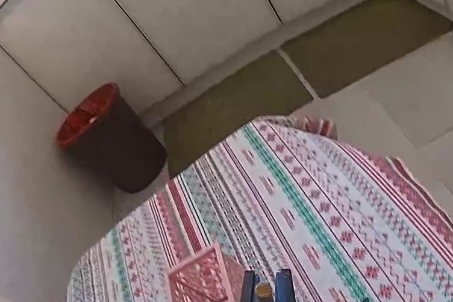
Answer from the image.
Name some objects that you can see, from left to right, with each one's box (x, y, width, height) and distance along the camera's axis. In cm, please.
- brown trash bin: [55, 83, 111, 110], 99.1 cm
- green floor mat: [164, 52, 149, 125], 117.9 cm

